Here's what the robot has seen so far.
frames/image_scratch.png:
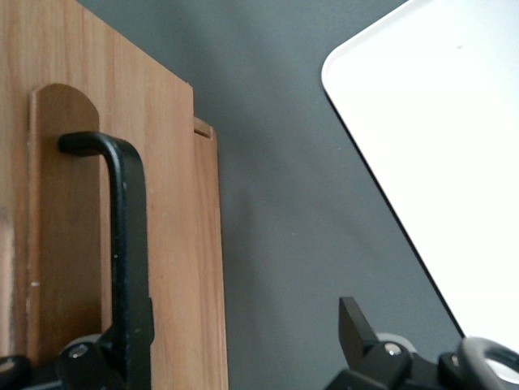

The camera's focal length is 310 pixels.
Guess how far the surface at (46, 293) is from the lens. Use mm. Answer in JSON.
{"result_mm": 122}
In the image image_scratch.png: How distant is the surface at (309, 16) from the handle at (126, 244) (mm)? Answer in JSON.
{"result_mm": 368}
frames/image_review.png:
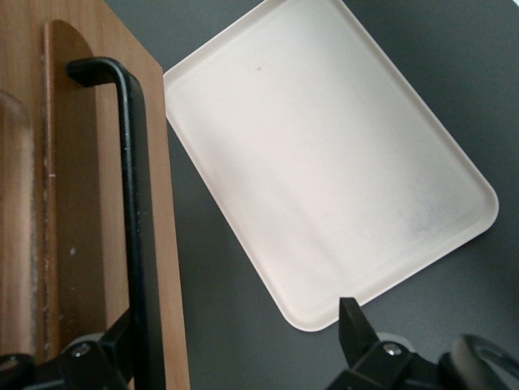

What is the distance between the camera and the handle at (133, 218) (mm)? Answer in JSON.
{"result_mm": 128}
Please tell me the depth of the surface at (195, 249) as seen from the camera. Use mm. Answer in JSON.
{"result_mm": 402}
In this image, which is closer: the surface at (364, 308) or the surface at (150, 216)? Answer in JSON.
{"result": "surface at (150, 216)"}
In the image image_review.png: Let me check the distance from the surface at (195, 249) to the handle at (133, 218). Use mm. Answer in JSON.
{"result_mm": 282}
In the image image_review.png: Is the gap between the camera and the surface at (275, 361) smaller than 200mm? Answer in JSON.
{"result": false}
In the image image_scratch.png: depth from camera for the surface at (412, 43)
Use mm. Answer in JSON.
{"result_mm": 338}
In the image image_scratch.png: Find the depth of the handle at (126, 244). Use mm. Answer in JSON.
{"result_mm": 114}
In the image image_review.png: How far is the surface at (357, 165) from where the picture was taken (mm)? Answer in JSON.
{"result_mm": 373}
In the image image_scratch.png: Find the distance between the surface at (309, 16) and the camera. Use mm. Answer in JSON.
{"result_mm": 376}
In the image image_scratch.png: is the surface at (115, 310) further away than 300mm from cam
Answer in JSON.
{"result": false}
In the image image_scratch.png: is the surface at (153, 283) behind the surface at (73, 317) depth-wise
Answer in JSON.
{"result": true}
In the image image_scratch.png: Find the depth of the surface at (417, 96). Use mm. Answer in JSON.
{"result_mm": 334}
